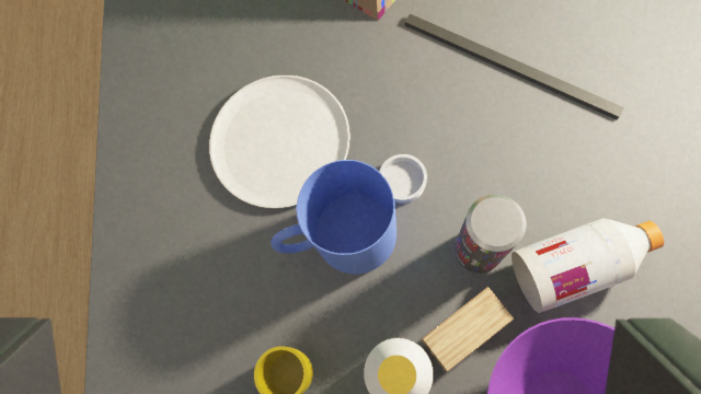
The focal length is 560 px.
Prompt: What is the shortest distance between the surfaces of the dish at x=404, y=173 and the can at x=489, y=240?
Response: 63 millimeters

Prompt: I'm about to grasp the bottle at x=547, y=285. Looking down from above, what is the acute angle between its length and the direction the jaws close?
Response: 20°

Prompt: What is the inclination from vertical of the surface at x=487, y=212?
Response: 90°

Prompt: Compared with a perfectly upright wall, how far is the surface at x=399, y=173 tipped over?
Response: 90°

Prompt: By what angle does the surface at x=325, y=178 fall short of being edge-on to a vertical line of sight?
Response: 0°

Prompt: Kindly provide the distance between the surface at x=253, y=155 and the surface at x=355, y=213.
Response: 147 millimeters

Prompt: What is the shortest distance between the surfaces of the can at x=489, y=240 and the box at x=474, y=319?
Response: 19 millimeters

